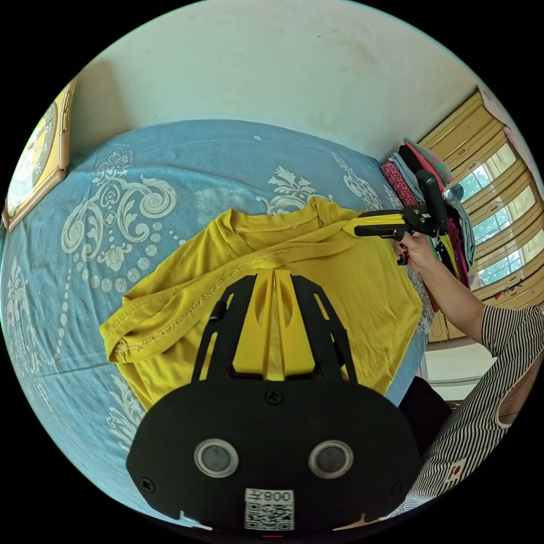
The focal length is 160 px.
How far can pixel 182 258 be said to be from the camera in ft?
0.780

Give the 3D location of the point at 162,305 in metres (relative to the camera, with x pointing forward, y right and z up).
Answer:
(0.191, -0.157, -0.041)

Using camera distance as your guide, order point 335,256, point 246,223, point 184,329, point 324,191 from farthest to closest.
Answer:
point 324,191, point 335,256, point 246,223, point 184,329

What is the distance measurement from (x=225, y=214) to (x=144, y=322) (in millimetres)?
228

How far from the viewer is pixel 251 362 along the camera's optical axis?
0.063 m

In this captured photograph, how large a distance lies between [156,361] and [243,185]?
0.388 metres

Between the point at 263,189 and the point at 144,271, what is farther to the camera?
the point at 263,189

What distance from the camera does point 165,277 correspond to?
0.216 meters

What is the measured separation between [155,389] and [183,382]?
5.1 cm

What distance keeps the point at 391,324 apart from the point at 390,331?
0.072ft

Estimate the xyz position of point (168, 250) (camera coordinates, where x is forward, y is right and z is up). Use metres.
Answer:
(0.242, -0.185, 0.044)

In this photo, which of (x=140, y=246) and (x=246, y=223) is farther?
(x=246, y=223)

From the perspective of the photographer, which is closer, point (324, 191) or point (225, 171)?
point (225, 171)

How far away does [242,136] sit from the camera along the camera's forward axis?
40.7 centimetres

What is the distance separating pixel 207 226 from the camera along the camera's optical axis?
0.894ft

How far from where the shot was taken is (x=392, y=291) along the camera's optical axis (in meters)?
0.430

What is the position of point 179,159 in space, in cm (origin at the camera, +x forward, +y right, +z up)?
(29.9, -23.8, 29.6)

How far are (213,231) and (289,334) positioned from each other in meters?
0.249

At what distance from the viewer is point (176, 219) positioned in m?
0.261

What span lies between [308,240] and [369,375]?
364mm

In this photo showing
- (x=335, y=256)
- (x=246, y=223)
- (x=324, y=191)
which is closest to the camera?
(x=246, y=223)

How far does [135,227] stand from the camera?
0.736 ft

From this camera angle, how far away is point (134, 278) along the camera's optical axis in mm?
205
